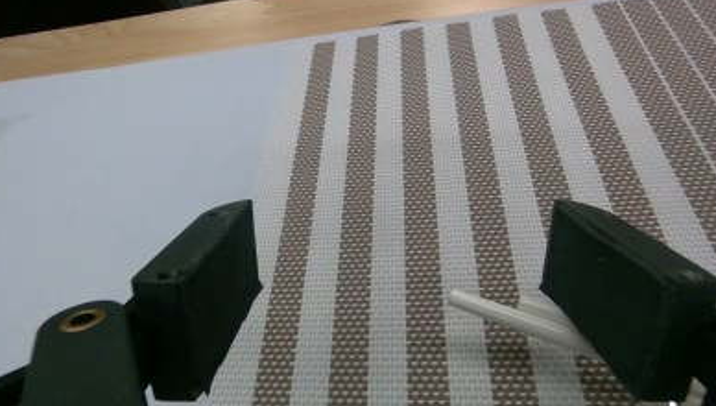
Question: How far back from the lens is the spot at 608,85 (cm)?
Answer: around 15.6 cm

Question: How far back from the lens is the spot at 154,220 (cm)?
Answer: around 16.7 cm

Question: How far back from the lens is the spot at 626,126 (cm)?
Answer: around 14.4 cm

